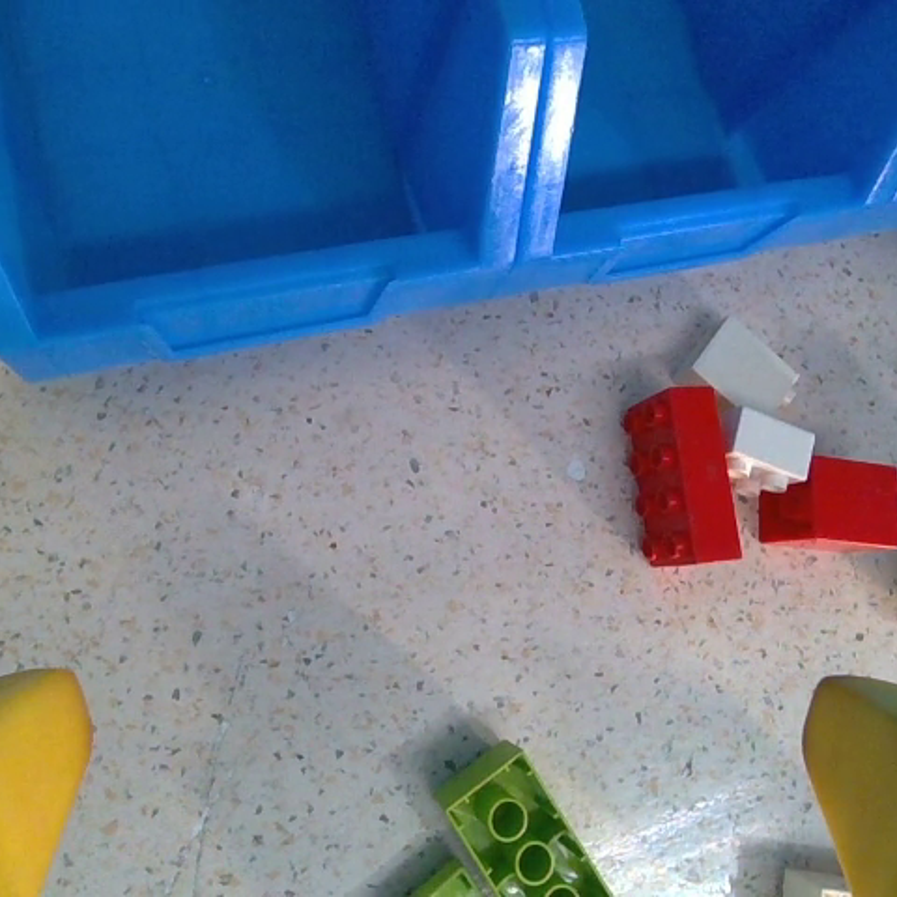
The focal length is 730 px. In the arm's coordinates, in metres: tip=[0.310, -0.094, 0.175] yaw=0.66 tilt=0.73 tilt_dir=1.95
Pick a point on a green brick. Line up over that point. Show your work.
Green brick: at (498, 804)
Spot straight below the gripper: (327, 652)
Offset right in the image ≈ 0.052 m
Offset up in the image ≈ -0.045 m
Image right, in the arm's axes = (cos(yaw), sin(yaw)) = (cos(0.66), sin(0.66)) = (0.790, 0.613)
Image up, in the arm's axes = (-sin(yaw), cos(yaw)) = (-0.613, 0.790)
Move = offset right × image right + offset up × image up = 0.052 × (0.790, 0.613) + (-0.045) × (-0.613, 0.790) = (0.069, -0.004) m
Goal = tip + move = (0.310, -0.094) + (0.069, -0.004) = (0.379, -0.098) m
Distance to move = √(0.069² + (-0.004)²) = 0.069 m
Lined up before the move (within 0.02 m)? 0.069 ≥ 0.02, so no
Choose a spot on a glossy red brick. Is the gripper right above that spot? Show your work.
Glossy red brick: at (684, 509)
Spot straight below the gripper: (327, 652)
Offset right in the image ≈ 0.119 m
Offset up in the image ≈ 0.049 m
Image right, in the arm's axes = (cos(yaw), sin(yaw)) = (cos(0.66), sin(0.66)) = (0.790, 0.613)
Image up, in the arm's axes = (-sin(yaw), cos(yaw)) = (-0.613, 0.790)
Move = offset right × image right + offset up × image up = 0.119 × (0.790, 0.613) + 0.049 × (-0.613, 0.790) = (0.064, 0.112) m
Goal = tip + move = (0.310, -0.094) + (0.064, 0.112) = (0.374, 0.018) m
Distance to move = √(0.064² + 0.112²) = 0.129 m
Lined up (within 0.02 m)? 0.129 ≥ 0.02, so no
